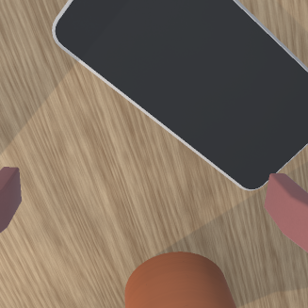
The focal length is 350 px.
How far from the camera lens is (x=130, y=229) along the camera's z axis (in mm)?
241

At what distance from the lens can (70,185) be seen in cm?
22.2

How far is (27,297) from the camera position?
0.848 feet

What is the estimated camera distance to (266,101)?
0.20 m

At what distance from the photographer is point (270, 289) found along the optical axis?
277 mm

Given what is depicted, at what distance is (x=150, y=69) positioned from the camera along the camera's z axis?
186 millimetres

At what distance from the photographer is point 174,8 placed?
0.570 ft

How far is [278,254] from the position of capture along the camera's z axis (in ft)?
0.86

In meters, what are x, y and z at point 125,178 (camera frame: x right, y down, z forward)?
(-0.018, 0.015, 0.223)

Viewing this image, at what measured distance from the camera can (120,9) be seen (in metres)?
0.17

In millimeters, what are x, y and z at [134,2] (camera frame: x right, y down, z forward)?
(-10, -77, 170)

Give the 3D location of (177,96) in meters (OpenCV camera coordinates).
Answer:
(0.013, -0.033, 0.195)
